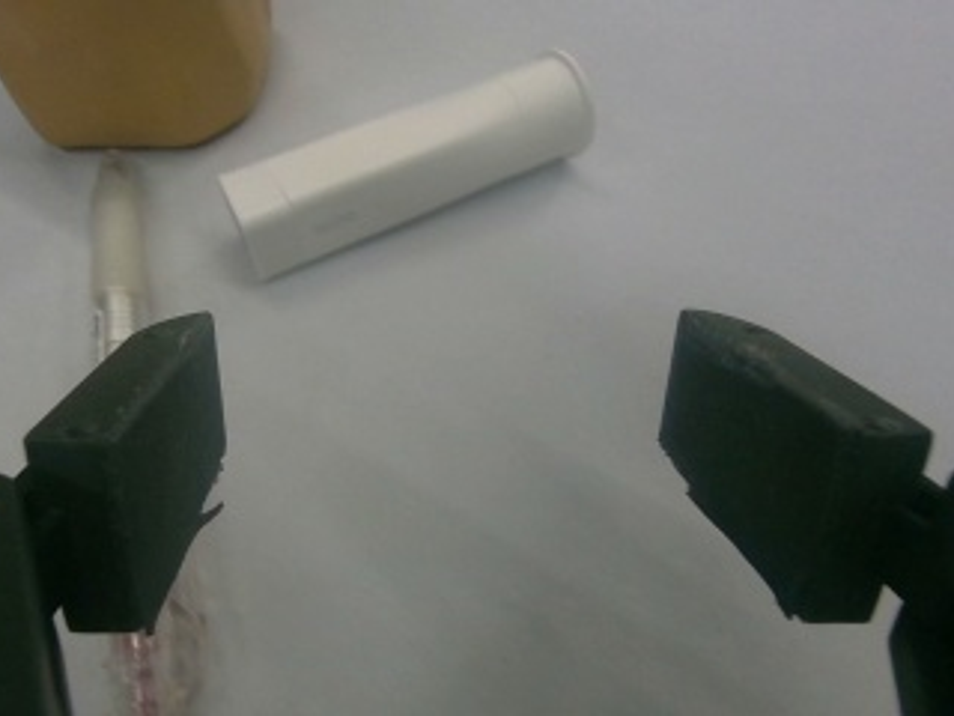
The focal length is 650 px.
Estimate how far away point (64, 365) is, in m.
0.141
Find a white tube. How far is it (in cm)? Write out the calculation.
Location: (374, 174)
Opposite edges: (239, 229), (585, 90)
Apparent span = √((585 - 239)² + (229 - 90)²) = 373 px
Physical span ≈ 8.7 cm
Distance from the camera = focal length · physical span / apparent span = 650 · 8.7 / 373 = 15.2 cm
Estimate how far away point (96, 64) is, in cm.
15.2
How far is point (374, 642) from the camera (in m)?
0.107
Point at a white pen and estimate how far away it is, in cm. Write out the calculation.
Location: (120, 287)
Opposite edges: (93, 256), (144, 256)
Apparent span = 144 - 93 = 51 px
Physical span ≈ 1.2 cm
Distance from the camera = focal length · physical span / apparent span = 650 · 1.2 / 51 = 15.3 cm
